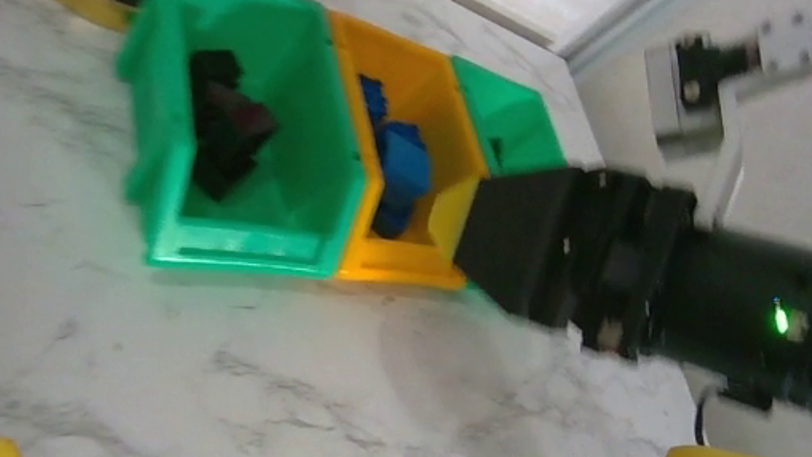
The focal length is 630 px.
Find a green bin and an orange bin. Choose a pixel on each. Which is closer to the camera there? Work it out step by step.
Green bin: at (275, 39), depth ≈ 41.9 cm
Orange bin: at (417, 74), depth ≈ 48.5 cm
Comparison: 41.9 < 48.5
Closer: green bin
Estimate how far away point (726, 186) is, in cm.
22.8
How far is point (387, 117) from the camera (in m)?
0.513
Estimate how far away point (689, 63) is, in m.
0.230
